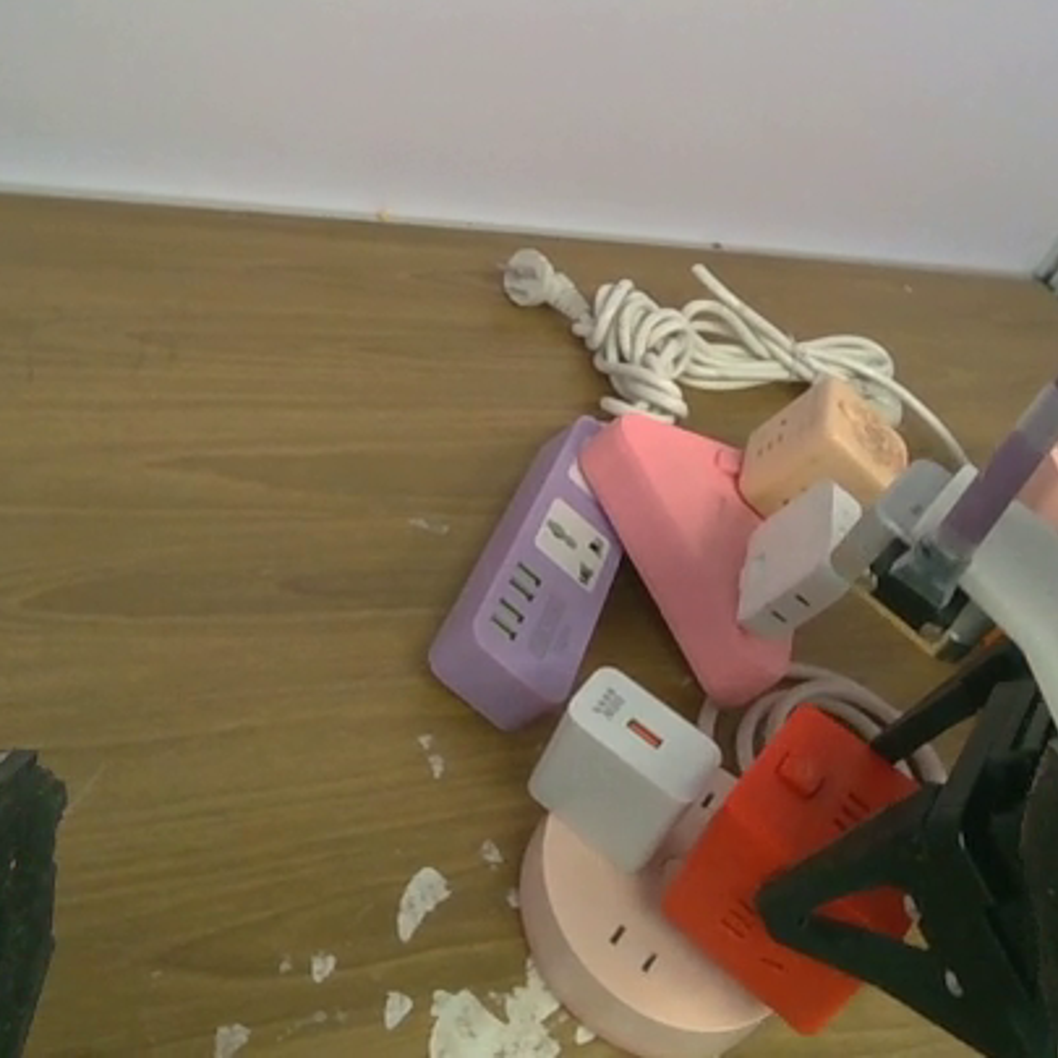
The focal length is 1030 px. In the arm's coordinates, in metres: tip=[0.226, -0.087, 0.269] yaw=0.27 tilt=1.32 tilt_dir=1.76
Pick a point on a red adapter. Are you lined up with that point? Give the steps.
Red adapter: at (816, 782)
Spot straight below the gripper: below the picture
Error right in the picture ≈ 0.136 m
Error up in the picture ≈ 0.115 m
Picture right, in the arm's axes = (cos(yaw), sin(yaw)) = (cos(0.27), sin(0.27)) = (0.964, 0.267)
Picture up, in the arm's axes = (-sin(yaw), cos(yaw)) = (-0.267, 0.964)
Move = error right × picture right + error up × picture up = 0.136 × (0.964, 0.267) + 0.115 × (-0.267, 0.964) = (0.100, 0.147) m
New position = tip + move = (0.226, -0.087) + (0.100, 0.147) = (0.326, 0.060) m
Length of the move = √(0.100² + 0.147²) = 0.178 m
Lined up (within 0.02 m)? 0.178 ≥ 0.02, so no
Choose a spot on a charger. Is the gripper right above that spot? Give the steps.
Charger: at (510, 646)
Spot straight below the gripper: below the picture
Error right in the picture ≈ 0.058 m
Error up in the picture ≈ 0.198 m
Picture right, in the arm's axes = (cos(yaw), sin(yaw)) = (cos(0.27), sin(0.27)) = (0.964, 0.267)
Picture up, in the arm's axes = (-sin(yaw), cos(yaw)) = (-0.267, 0.964)
Move = error right × picture right + error up × picture up = 0.058 × (0.964, 0.267) + 0.198 × (-0.267, 0.964) = (0.003, 0.206) m
New position = tip + move = (0.226, -0.087) + (0.003, 0.206) = (0.229, 0.119) m
Length of the move = √(0.003² + 0.206²) = 0.206 m
Lined up (within 0.02 m)? 0.206 ≥ 0.02, so no
